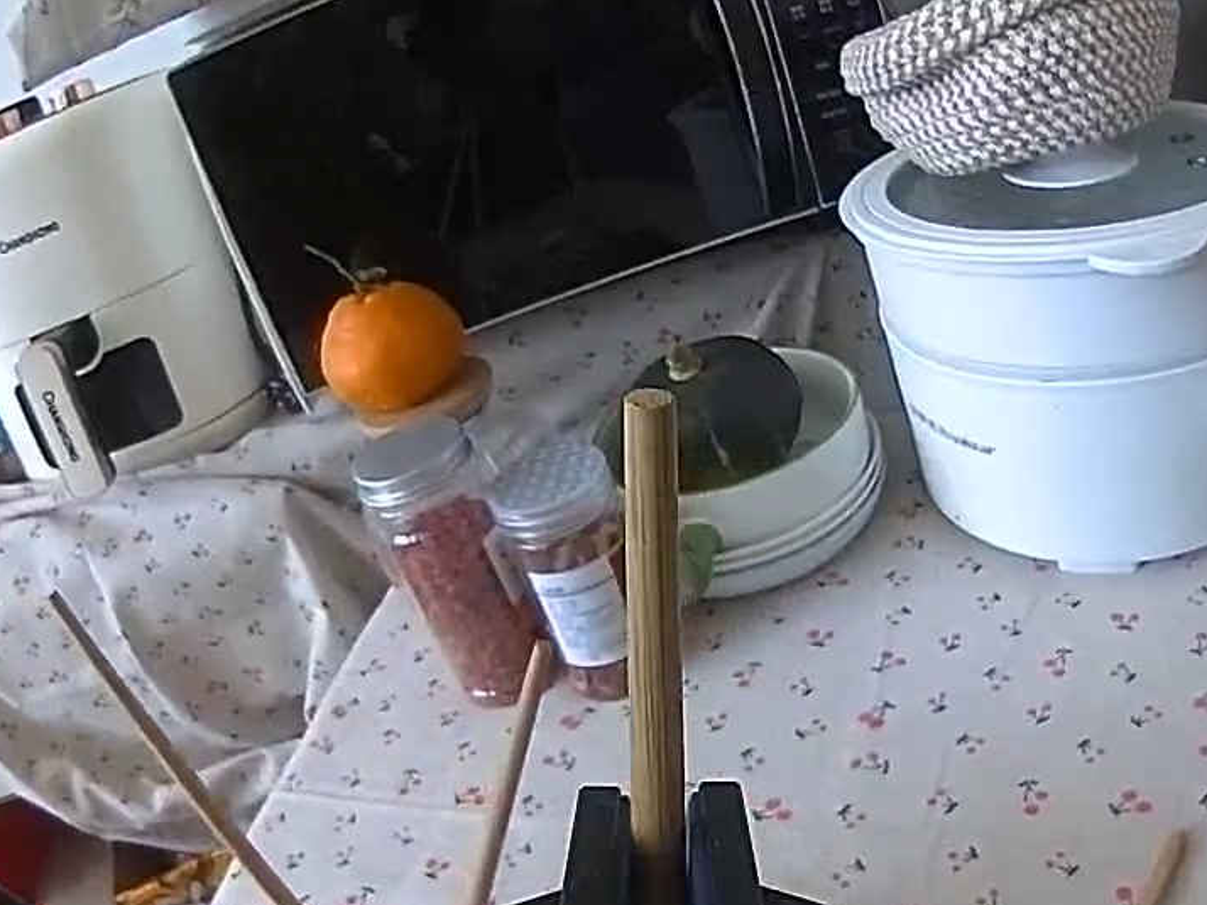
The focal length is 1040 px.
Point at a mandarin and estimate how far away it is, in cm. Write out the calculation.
Pixel: (393, 347)
Endpoints: (340, 400), (441, 298)
Size in pixels = sqrt((441 - 340)^2 + (400 - 298)^2) = 144 px
Real size: about 8.0 cm
Depth = focal length * real size / size in pixels = 1040 * 8.0 / 144 = 57.8 cm
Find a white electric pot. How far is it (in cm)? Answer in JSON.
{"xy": [1099, 361], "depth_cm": 40.7}
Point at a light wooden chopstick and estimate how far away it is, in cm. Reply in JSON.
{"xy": [655, 800], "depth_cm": 12.8}
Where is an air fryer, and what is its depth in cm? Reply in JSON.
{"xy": [68, 293], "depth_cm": 63.9}
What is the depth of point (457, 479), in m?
0.473
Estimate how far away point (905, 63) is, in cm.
42.1
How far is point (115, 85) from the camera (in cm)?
62.4
